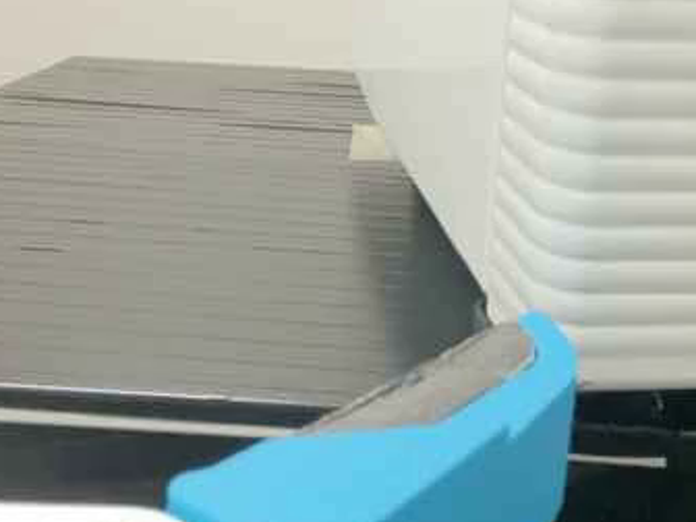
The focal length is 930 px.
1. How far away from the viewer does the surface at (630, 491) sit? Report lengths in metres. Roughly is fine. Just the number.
0.55
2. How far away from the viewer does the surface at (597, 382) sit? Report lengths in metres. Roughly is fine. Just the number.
0.21
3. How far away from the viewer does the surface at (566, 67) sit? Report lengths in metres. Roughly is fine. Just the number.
0.19
